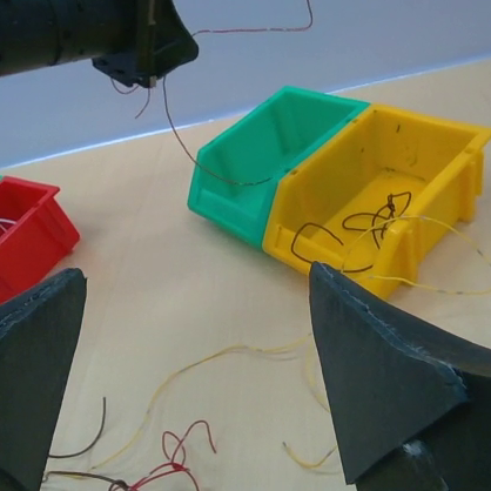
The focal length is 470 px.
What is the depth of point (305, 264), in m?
0.390
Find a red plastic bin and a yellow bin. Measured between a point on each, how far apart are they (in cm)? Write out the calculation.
Red plastic bin: at (12, 262), depth: about 50.9 cm
Yellow bin: at (398, 162), depth: about 47.2 cm
Difference across the image: about 42.4 cm
Depth difference = 50.9 - 47.2 = 3.7 cm
Total distance = sqrt(difference across the image^2 + depth difference^2) = sqrt(42.4^2 + 3.7^2) = 42.6 cm
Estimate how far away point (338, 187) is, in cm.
45.6
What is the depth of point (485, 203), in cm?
42.4
